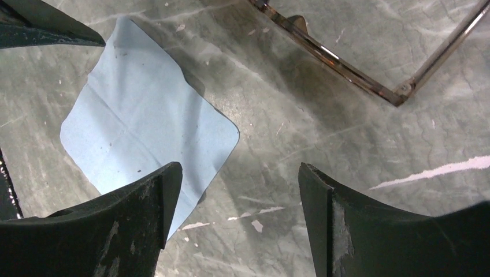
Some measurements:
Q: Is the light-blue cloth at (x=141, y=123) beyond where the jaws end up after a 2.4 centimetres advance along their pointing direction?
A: Yep
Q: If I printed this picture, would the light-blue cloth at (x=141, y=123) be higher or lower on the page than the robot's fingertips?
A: Higher
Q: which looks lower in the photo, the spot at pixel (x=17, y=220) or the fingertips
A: The spot at pixel (x=17, y=220)
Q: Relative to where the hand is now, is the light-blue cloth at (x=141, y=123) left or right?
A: Left
